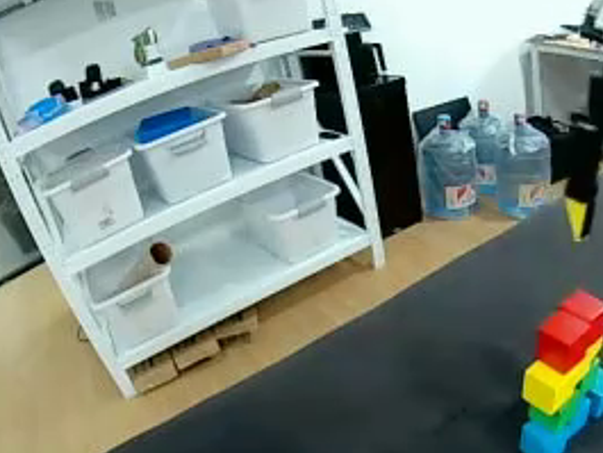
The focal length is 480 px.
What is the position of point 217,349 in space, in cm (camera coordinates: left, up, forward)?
(30.2, -43.1, 164.8)

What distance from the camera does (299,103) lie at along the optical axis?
158.6cm

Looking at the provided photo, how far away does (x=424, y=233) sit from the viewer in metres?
2.073

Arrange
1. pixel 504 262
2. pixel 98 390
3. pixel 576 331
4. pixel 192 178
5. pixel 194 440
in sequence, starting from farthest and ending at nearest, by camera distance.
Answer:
pixel 98 390
pixel 192 178
pixel 504 262
pixel 194 440
pixel 576 331

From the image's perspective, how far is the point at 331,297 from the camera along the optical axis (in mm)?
1815

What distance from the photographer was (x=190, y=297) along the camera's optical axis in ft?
5.623

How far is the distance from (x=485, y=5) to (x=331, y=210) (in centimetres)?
153.2

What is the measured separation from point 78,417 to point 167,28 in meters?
1.488

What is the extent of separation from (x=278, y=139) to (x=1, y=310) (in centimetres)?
196.6

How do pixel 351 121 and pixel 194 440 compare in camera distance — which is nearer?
pixel 194 440

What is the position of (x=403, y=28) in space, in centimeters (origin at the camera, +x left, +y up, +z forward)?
(-47.4, 96.8, 213.8)

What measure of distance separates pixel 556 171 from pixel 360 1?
4.068 feet

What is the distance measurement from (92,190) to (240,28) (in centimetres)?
67.7

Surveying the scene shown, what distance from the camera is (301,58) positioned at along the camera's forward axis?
1966 mm

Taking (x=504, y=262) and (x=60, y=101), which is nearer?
(x=504, y=262)

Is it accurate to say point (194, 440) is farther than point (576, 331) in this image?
Yes

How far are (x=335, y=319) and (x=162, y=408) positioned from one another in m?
0.685

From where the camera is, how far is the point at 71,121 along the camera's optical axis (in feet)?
4.147

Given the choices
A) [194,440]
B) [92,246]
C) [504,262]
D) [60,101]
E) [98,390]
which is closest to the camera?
[194,440]

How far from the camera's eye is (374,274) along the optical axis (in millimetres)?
1882

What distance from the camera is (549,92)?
2609 millimetres

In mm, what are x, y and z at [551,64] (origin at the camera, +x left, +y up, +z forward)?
(-1499, 1053, 2549)

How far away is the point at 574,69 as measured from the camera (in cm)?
263.4
